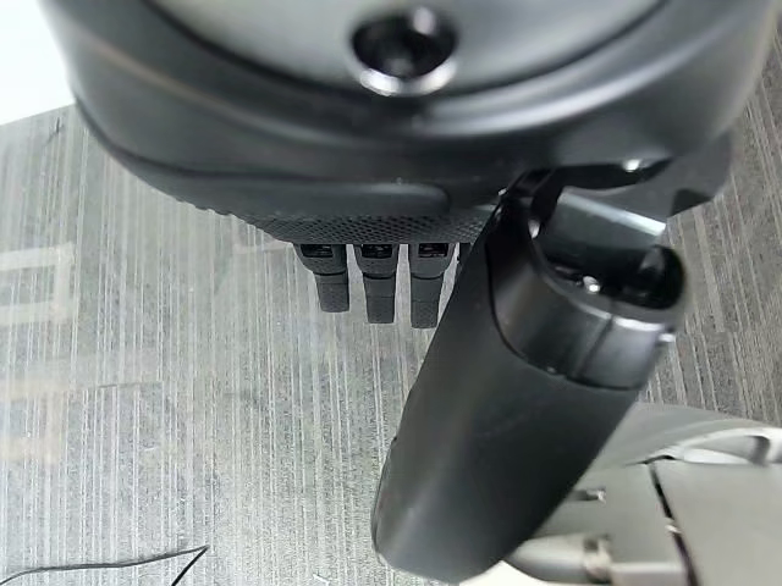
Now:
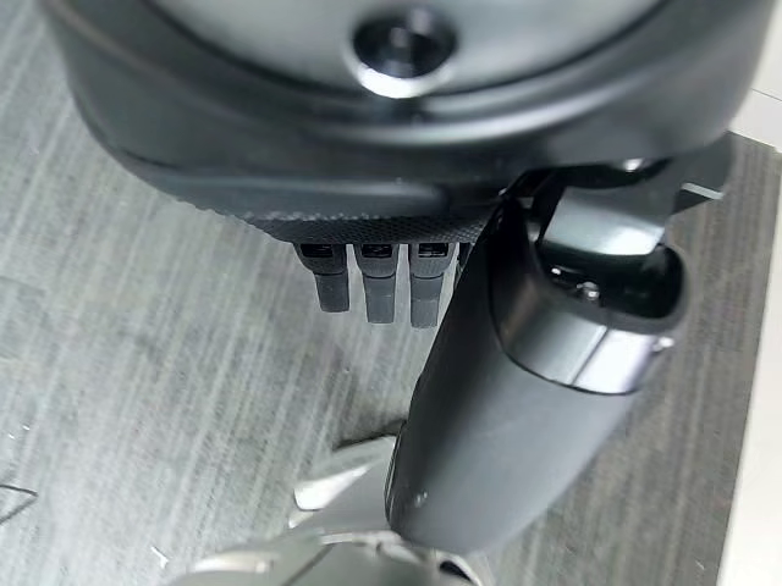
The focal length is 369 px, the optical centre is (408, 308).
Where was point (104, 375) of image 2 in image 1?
[226, 434]
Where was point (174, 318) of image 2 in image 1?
[262, 367]
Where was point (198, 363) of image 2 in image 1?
[295, 398]
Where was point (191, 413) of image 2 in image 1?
[304, 444]
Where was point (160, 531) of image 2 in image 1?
[315, 557]
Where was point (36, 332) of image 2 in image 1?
[164, 418]
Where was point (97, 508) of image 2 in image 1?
[258, 551]
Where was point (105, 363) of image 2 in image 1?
[223, 424]
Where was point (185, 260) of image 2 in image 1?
[253, 316]
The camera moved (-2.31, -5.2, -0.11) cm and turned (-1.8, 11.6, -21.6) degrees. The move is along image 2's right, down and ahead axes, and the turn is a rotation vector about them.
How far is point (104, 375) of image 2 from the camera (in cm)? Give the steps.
Same point in image 1: (226, 434)
Lens distortion: small
With the camera's turn undone = (226, 434) rotated by (1.8, -11.6, 21.6) degrees = (86, 338)
Disparity in y = 338 - 375 = -37 px
Pixels from centre = 338 - 308 = 30 px
Depth = (focal length * move down - pixels from centre * move ahead) / disparity = (369 * (-5.2) - 30 * (-0.11)) / (-37) = (-1918.8 - (-3.3)) / (-37) = -1915.5 / (-37) = 51.8 cm
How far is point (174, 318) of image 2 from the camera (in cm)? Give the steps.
Same point in image 1: (262, 367)
Lens distortion: small
With the camera's turn undone = (262, 367) rotated by (1.8, -11.6, 21.6) degrees = (158, 282)
Disparity in y = 282 - 318 = -36 px
Pixels from centre = 282 - 308 = -26 px
Depth = (focal length * move down - pixels from centre * move ahead) / disparity = (369 * (-5.2) - (-26) * (-0.11)) / (-36) = (-1918.8 - 2.86) / (-36) = -1921.66 / (-36) = 53.4 cm
